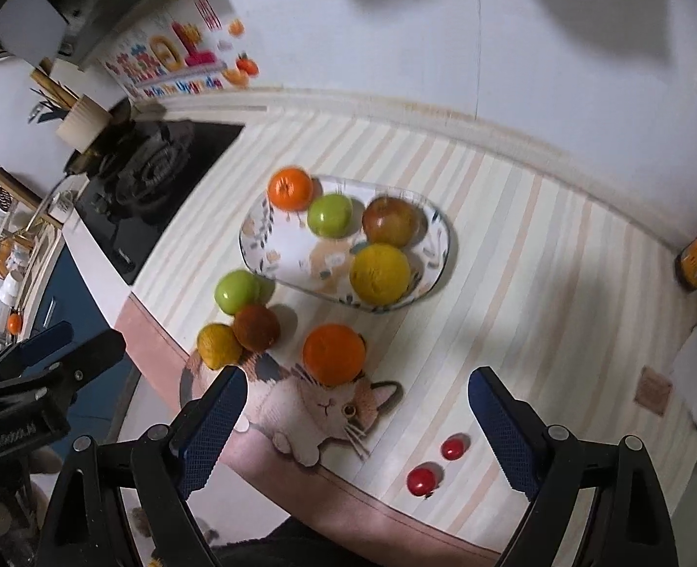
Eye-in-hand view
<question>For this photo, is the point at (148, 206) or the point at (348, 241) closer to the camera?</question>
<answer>the point at (348, 241)</answer>
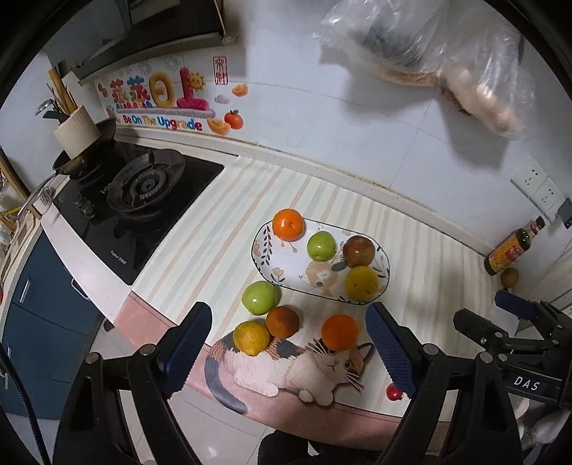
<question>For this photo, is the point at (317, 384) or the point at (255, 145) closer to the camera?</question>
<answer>the point at (317, 384)</answer>
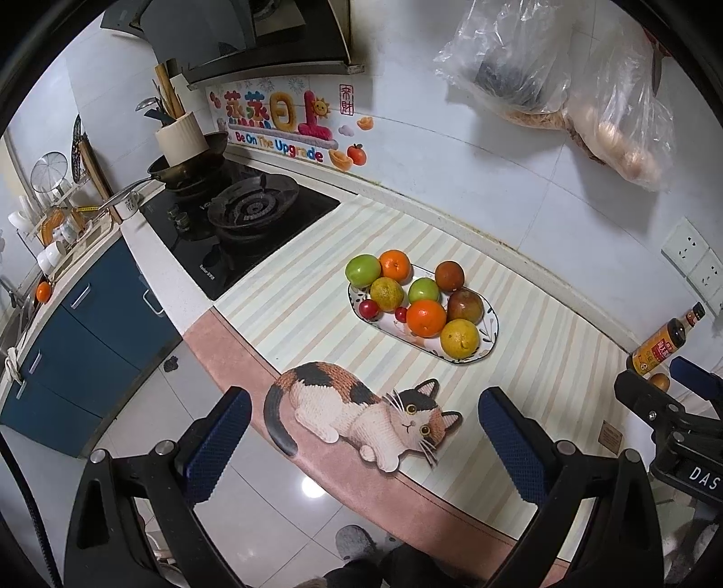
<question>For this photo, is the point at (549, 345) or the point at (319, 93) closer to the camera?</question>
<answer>the point at (549, 345)</answer>
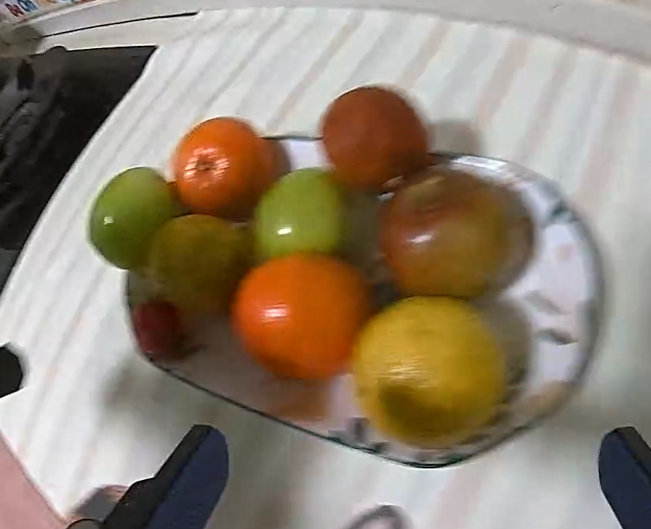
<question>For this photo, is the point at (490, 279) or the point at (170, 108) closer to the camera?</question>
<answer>the point at (490, 279)</answer>
